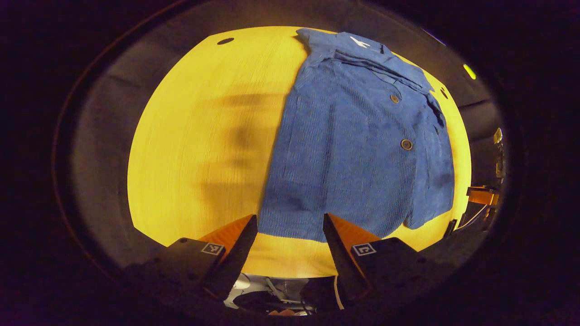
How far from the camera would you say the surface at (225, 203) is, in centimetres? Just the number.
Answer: 18.6
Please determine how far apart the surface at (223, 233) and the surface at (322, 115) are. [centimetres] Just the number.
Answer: 20.6
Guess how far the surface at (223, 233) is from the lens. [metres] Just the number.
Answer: 0.099
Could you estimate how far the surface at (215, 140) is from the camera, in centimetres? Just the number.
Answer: 19.4
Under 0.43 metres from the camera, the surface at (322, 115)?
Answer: yes
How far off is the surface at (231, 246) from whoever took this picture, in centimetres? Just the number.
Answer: 8.2
